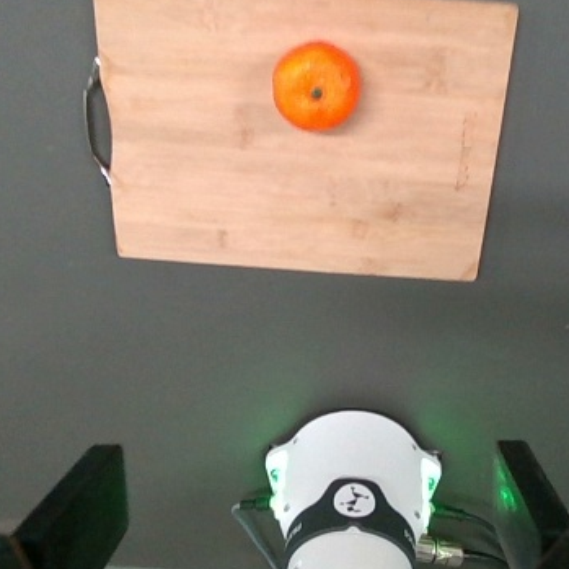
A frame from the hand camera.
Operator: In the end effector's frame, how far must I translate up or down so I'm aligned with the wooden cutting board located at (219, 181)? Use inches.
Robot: up: 3.3 inches
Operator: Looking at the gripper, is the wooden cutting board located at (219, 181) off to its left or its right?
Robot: left
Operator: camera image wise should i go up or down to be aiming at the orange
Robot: up
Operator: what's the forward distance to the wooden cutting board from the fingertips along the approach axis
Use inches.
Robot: 15.3 inches
